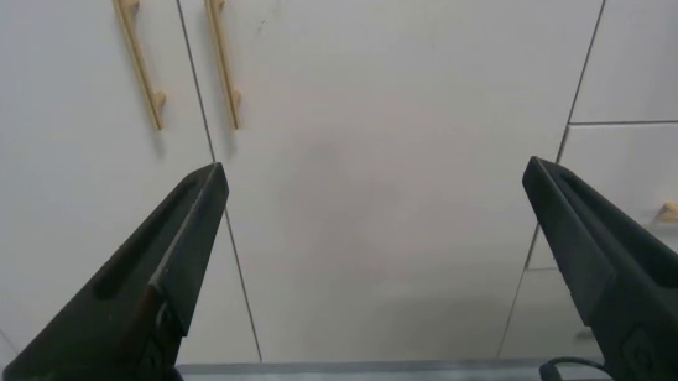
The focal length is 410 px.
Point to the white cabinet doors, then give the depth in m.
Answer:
(361, 187), 0.454 m

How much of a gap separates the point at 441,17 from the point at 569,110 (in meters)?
0.17

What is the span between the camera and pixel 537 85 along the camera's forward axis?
1.264 feet

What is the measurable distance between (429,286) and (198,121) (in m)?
0.37

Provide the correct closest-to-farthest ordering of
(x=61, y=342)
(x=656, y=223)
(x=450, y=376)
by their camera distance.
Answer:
(x=61, y=342) < (x=656, y=223) < (x=450, y=376)

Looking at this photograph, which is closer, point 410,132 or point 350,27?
point 350,27

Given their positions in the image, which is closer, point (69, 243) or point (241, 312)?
point (69, 243)

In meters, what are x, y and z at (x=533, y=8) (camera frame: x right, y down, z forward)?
(0.168, -0.158, 0.342)

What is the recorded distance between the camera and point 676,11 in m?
0.34

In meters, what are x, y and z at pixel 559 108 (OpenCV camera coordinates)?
(0.223, -0.083, 0.400)

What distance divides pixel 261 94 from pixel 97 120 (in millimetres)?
167

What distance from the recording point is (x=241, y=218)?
479mm

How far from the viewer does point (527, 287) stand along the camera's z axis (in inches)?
22.11

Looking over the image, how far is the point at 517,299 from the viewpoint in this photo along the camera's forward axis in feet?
1.90

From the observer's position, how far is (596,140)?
42.1cm

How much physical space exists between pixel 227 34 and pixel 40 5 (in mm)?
151

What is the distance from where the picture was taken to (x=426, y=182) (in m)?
0.45

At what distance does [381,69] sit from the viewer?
373 mm
